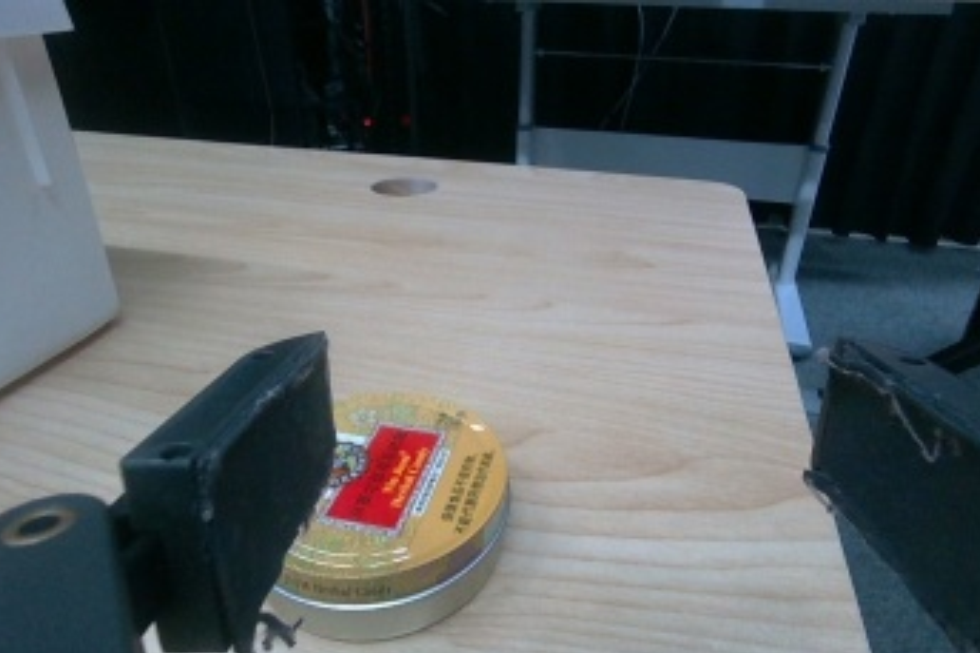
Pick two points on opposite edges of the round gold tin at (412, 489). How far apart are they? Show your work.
Actual size ≈ 7.0 cm
Endpoints: (363, 640), (442, 399)
Size in the image = sqrt((442 - 363)^2 + (640 - 399)^2) = 254 px
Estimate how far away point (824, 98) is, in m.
1.428
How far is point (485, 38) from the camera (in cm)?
182.2
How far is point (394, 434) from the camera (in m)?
0.177
